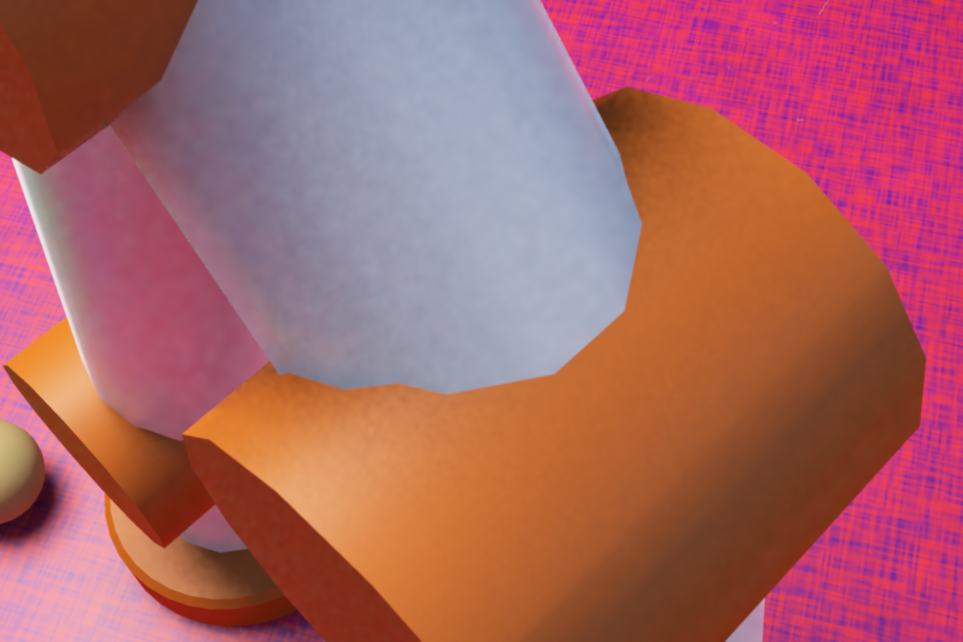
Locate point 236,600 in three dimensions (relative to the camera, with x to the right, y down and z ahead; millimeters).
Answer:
(-123, 140, 666)

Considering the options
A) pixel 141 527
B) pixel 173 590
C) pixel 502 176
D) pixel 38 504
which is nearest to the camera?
pixel 502 176

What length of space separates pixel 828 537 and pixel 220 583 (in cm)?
32.0

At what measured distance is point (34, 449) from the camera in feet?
2.326

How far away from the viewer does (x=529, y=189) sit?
0.228m

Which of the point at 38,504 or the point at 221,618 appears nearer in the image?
the point at 221,618

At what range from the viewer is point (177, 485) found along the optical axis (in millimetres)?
552

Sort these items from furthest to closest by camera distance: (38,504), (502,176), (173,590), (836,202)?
1. (836,202)
2. (38,504)
3. (173,590)
4. (502,176)

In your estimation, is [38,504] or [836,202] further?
[836,202]

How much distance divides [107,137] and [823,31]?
2.292ft

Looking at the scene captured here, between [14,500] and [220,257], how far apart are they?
512mm

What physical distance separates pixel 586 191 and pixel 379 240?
1.59 inches

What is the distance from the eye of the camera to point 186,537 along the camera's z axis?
0.675m

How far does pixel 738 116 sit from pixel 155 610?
46.9 cm

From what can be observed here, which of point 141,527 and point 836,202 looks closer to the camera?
point 141,527

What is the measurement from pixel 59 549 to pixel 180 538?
0.083 meters

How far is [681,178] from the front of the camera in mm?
256

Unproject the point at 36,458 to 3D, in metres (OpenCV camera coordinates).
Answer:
(-0.237, 0.073, 0.708)

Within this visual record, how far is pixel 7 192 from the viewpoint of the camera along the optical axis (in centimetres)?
84.3

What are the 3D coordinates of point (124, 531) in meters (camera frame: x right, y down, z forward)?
(-0.184, 0.109, 0.686)

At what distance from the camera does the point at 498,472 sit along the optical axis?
226mm

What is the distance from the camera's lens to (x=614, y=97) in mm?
280

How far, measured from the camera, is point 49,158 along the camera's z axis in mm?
215
